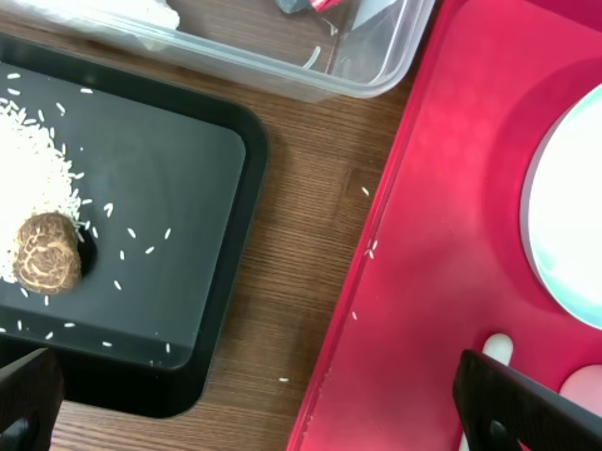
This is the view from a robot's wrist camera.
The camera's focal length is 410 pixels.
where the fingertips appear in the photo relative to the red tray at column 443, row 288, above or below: below
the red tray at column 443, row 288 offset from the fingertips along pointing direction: 0.168 meters
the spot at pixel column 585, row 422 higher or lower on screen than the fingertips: lower
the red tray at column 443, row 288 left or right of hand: right
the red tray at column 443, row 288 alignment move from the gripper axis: right 0.129 meters, down 0.094 meters
